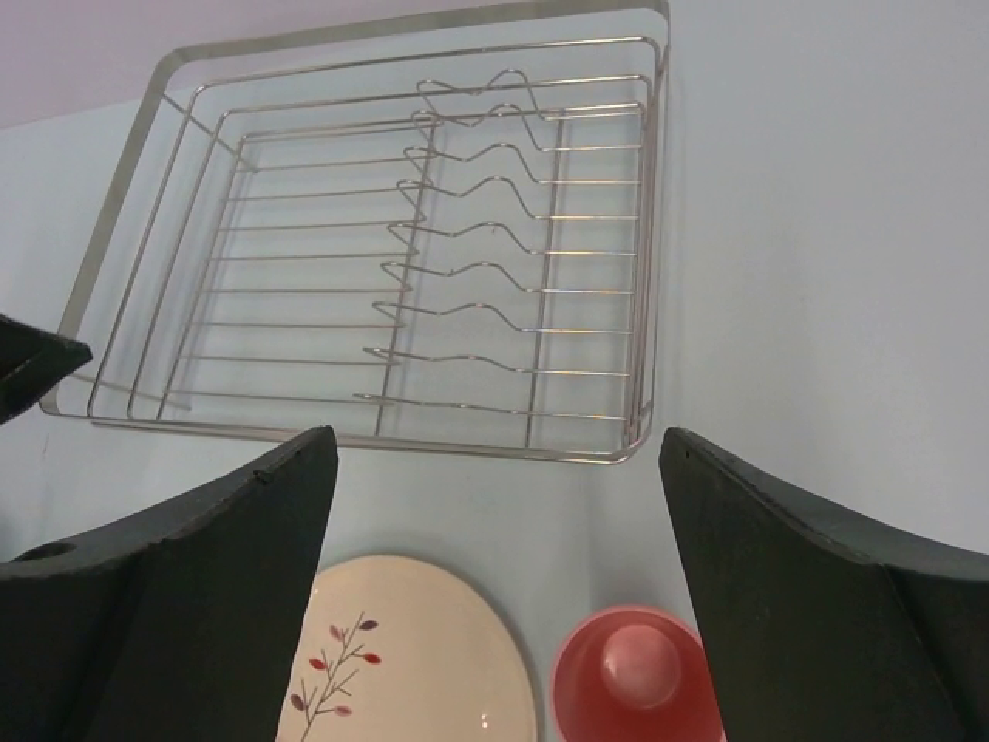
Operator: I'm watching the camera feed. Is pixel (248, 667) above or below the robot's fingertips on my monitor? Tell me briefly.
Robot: In the photo, pixel (248, 667) is below the robot's fingertips.
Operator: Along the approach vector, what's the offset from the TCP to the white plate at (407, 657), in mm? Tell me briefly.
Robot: 12 mm more.
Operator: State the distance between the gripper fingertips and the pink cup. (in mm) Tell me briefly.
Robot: Close to 274 mm.
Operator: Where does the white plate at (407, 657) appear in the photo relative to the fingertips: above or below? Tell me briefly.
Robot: The white plate at (407, 657) appears below the fingertips in the photo.
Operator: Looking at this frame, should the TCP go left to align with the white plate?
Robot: yep
